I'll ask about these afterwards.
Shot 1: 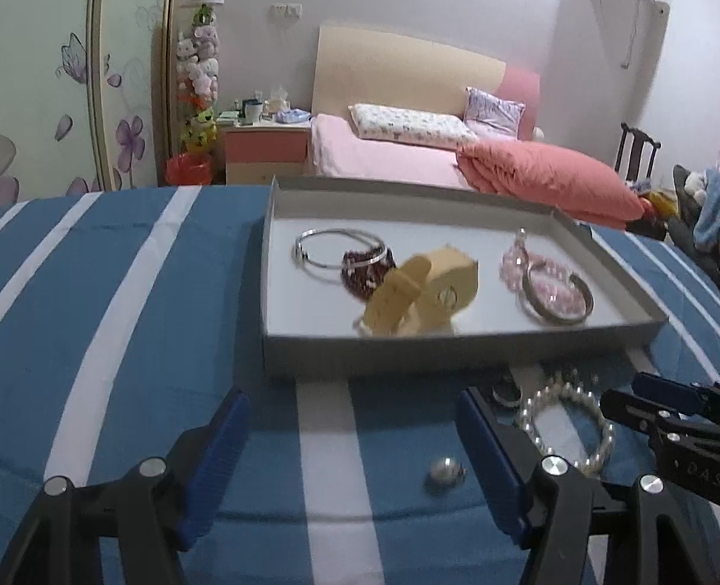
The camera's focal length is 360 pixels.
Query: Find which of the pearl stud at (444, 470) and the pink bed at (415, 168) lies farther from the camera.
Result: the pink bed
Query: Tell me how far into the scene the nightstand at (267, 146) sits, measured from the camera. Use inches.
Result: about 68.5 in
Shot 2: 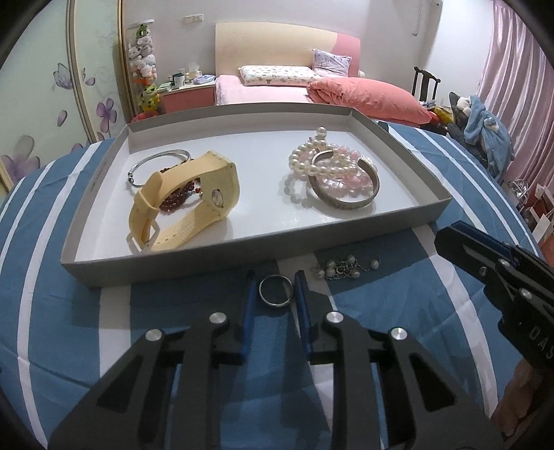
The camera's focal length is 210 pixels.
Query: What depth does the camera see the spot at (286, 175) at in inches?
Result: about 7.7 in
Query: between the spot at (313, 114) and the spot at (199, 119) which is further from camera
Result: the spot at (313, 114)
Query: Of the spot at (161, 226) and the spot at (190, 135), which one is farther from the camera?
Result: the spot at (190, 135)
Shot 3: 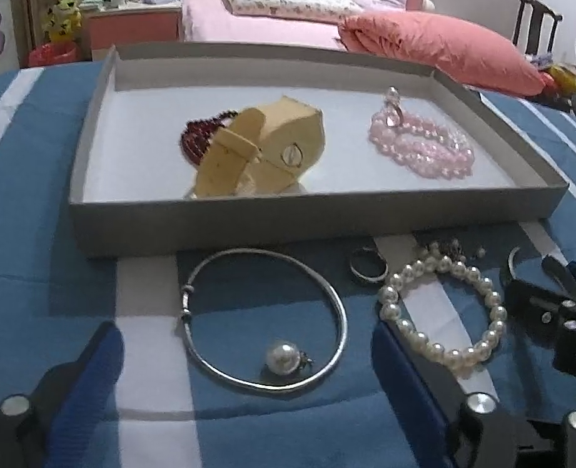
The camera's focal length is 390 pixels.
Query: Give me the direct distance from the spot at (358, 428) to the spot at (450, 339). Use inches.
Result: about 2.6 in
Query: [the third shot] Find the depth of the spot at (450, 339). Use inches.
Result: about 6.5 in
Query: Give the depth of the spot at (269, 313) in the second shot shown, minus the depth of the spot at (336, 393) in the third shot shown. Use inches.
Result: -0.9 in
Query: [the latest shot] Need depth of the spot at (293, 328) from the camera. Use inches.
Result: about 6.2 in
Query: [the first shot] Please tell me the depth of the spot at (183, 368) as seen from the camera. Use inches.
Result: about 7.0 in
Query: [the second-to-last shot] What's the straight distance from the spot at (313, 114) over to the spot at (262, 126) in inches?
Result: about 3.0 in
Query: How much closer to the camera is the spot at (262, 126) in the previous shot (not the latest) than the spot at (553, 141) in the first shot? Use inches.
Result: 79.6 in
